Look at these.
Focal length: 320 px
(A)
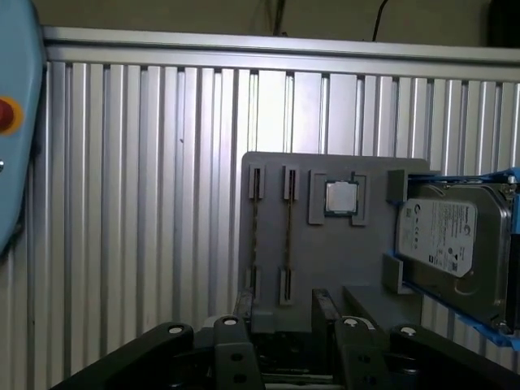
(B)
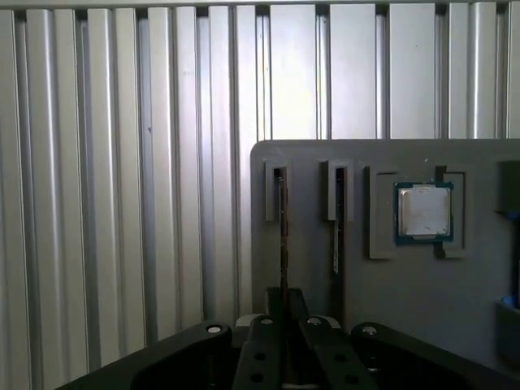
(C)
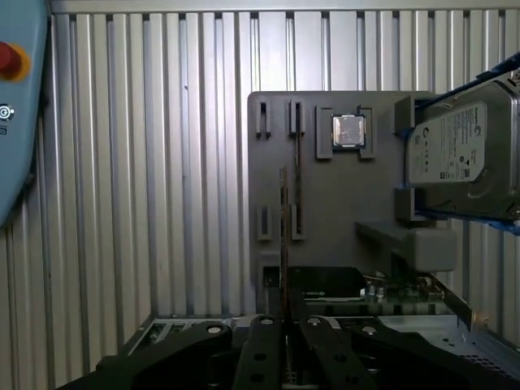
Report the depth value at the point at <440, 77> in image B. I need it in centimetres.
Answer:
21.0 cm
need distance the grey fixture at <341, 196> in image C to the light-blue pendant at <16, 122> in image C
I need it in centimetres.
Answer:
34.0 cm
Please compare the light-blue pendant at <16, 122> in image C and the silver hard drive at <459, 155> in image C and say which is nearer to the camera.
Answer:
the silver hard drive
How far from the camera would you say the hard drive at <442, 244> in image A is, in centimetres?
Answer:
26.9 cm
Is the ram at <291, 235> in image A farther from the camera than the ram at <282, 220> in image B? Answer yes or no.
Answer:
yes
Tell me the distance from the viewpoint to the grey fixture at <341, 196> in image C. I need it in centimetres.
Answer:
34.9 cm
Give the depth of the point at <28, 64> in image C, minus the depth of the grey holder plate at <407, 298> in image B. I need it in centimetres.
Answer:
10.6 cm
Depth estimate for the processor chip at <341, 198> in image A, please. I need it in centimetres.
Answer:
33.8 cm
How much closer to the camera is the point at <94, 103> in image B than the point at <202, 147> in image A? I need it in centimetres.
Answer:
14.0 cm
